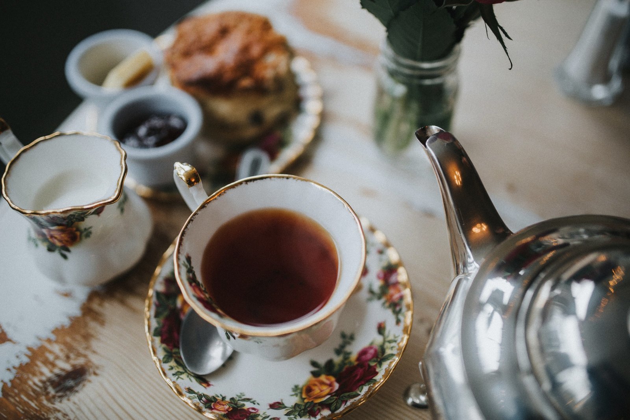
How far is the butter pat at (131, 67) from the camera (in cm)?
55.3
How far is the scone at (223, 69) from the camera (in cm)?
53.5
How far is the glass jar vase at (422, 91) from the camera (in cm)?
49.0
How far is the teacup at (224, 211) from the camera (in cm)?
41.9
